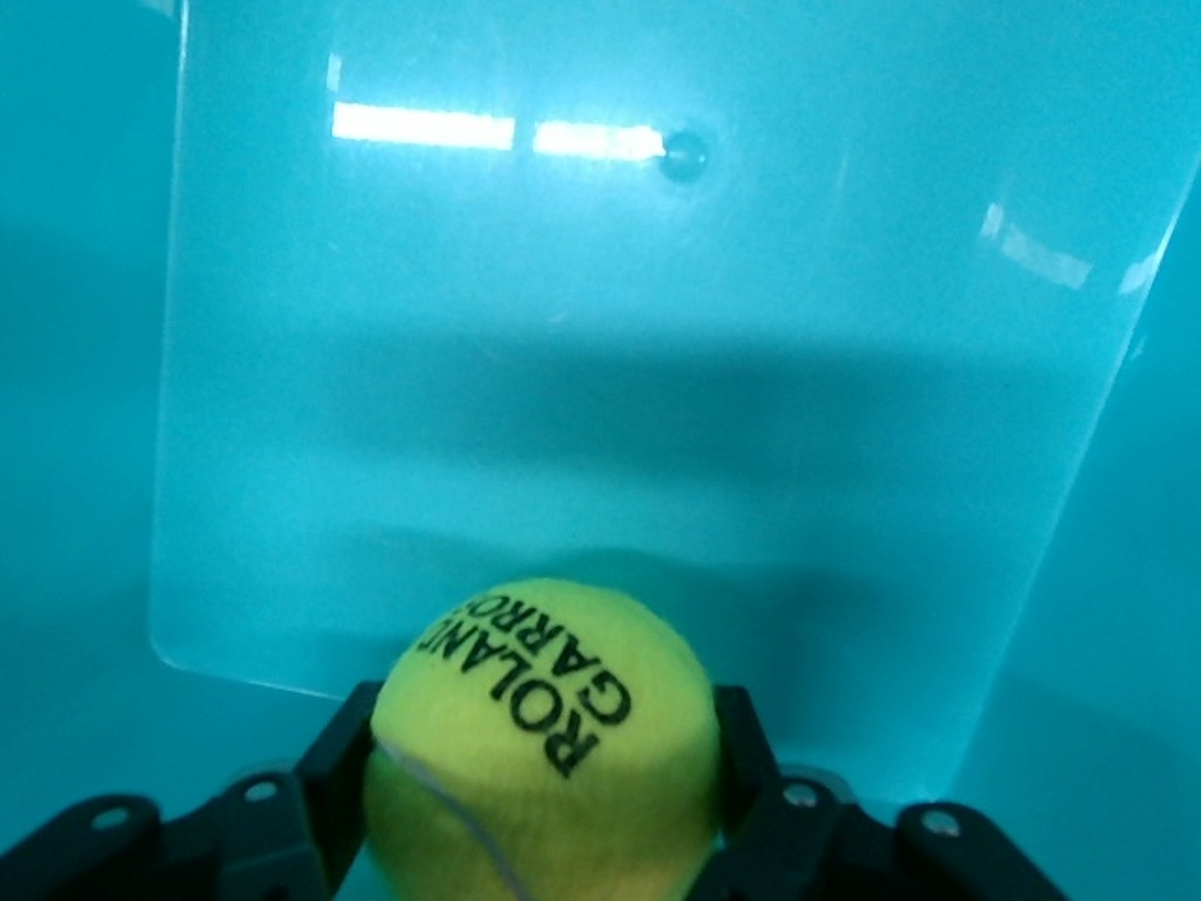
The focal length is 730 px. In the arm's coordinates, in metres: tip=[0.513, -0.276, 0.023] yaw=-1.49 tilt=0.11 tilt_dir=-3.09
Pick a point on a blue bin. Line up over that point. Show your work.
Blue bin: at (777, 323)
Spot straight below the gripper: (562, 670)
Error right in the image ≈ 0.049 m
Error up in the image ≈ 0.086 m
Image right, in the arm's axes = (cos(yaw), sin(yaw)) = (cos(-1.49), sin(-1.49)) = (0.081, -0.997)
Image up, in the arm's axes = (-sin(yaw), cos(yaw)) = (0.997, 0.081)
Move = error right * image right + error up * image up = 0.049 * (0.081, -0.997) + 0.086 * (0.997, 0.081) = (0.090, -0.042) m
New position = tip + move = (0.513, -0.276) + (0.090, -0.042) = (0.603, -0.318) m
Distance to move = sqrt(0.090^2 + (-0.042)^2) = 0.099 m
Already lined up (within 0.02 m)? 0.099 >= 0.02, so no
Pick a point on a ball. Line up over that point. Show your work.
Ball: at (545, 764)
Spot straight below the gripper: (562, 670)
Error right in the image ≈ 0.001 m
Error up in the image ≈ 0.020 m, after correcting for the viewing angle (in raw pixels, the point is below the landing spot)
Image right, in the arm's axes = (cos(yaw), sin(yaw)) = (cos(-1.49), sin(-1.49)) = (0.081, -0.997)
Image up, in the arm's axes = (-sin(yaw), cos(yaw)) = (0.997, 0.081)
Move = error right * image right + error up * image up = 0.001 * (0.081, -0.997) + 0.020 * (0.997, 0.081) = (0.020, 0.001) m
New position = tip + move = (0.513, -0.276) + (0.020, 0.001) = (0.533, -0.275) m
Distance to move = sqrt(0.020^2 + 0.001^2) = 0.02002 m
Already lined up (within 0.02 m)? 0.02002 >= 0.02, so no
